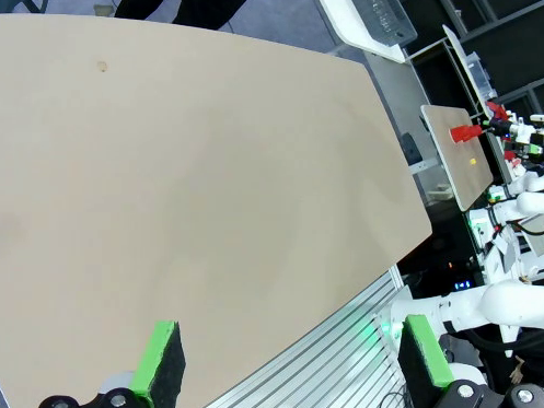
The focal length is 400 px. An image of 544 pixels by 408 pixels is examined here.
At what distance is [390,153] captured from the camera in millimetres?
1140

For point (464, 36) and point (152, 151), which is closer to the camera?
point (152, 151)

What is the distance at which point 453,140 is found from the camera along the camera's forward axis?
6.919 ft

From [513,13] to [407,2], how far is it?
1.18m

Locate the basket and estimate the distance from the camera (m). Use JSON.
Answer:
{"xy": [380, 11], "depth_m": 1.515}

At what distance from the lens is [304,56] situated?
3.168 ft

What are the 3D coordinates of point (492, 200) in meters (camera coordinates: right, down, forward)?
(1.466, -0.032, 2.374)

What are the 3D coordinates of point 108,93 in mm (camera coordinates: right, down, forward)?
(-234, -159, 523)

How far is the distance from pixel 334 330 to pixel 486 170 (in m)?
2.23

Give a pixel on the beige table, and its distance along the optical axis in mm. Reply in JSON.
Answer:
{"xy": [163, 189], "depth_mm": 542}

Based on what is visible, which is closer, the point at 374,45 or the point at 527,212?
the point at 374,45

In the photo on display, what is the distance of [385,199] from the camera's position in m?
1.02

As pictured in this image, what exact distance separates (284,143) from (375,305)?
1.867ft

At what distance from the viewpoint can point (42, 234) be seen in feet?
1.31

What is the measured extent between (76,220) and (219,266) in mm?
218

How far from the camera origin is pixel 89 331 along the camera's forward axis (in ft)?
1.32

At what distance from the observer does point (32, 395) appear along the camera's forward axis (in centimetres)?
32.8

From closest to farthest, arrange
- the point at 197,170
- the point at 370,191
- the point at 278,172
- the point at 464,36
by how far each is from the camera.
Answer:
the point at 197,170
the point at 278,172
the point at 370,191
the point at 464,36

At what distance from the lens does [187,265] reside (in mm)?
530
